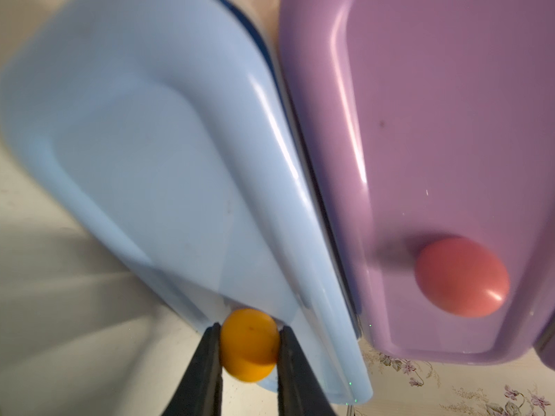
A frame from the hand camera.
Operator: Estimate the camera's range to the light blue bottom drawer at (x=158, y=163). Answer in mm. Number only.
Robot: 50
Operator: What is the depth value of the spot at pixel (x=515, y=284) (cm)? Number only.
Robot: 8.7
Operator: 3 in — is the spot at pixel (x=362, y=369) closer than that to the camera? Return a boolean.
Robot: False
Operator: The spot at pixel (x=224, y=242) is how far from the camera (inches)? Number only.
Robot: 2.7
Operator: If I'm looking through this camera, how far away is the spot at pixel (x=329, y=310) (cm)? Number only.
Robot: 8.1
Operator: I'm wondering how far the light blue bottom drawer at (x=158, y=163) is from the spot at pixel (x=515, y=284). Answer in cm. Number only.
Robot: 11.6
